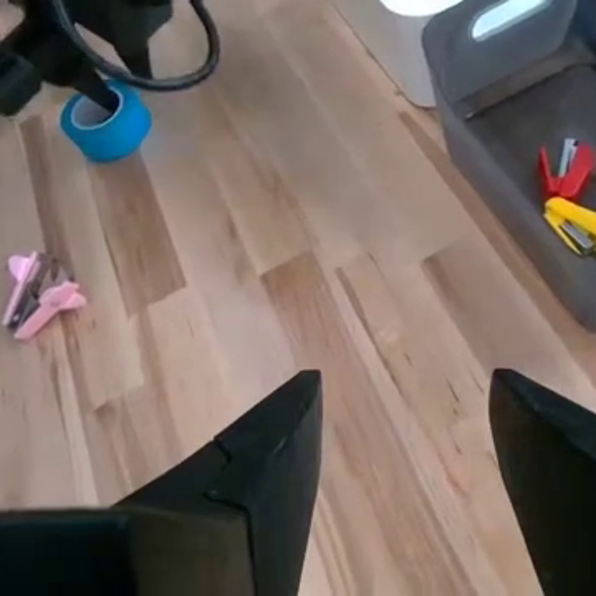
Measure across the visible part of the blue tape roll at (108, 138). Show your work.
True size ≈ 5.7 cm
Opposite edges: (79, 146), (137, 94)
Size in the image = √((137 − 79)² + (146 − 94)²) = 78 px
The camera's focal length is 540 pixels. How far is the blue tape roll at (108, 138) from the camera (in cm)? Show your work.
Depth = focal length × true size ÷ size in the image = 540 × 5.7 ÷ 78 = 39.5 cm
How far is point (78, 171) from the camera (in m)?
0.410
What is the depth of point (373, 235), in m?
0.337
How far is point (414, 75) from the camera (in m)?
0.344
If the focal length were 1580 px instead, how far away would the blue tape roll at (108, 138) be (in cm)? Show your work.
Depth = focal length × true size ÷ size in the image = 1580 × 5.7 ÷ 78 = 115.5 cm
